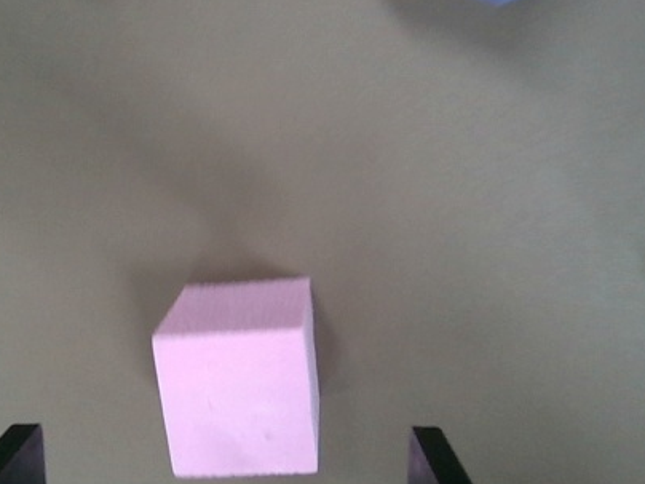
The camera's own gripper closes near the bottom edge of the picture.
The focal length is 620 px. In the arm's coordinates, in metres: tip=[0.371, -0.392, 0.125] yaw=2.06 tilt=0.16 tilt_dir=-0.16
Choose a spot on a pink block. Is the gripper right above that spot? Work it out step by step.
Pink block: pixel (233, 344)
Going straight down, the gripper lands at: (255, 354)
Offset right in the picture: about -0.008 m
Offset up in the picture: about 0.004 m
Picture right, in the arm's axes = (cos(yaw), sin(yaw)) = (cos(2.06), sin(2.06)) = (-0.470, 0.883)
Picture up, in the arm's axes = (-sin(yaw), cos(yaw)) = (-0.883, -0.470)
Move = offset right * picture right + offset up * picture up = -0.008 * (-0.470, 0.883) + 0.004 * (-0.883, -0.470) = (0.000, -0.009) m
New position = tip + move = (0.371, -0.392) + (0.000, -0.009) = (0.371, -0.401) m
Length of the move = sqrt(0.000^2 + (-0.009)^2) = 0.009 m
Lined up (within 0.02 m)? 0.009 < 0.02, so yes
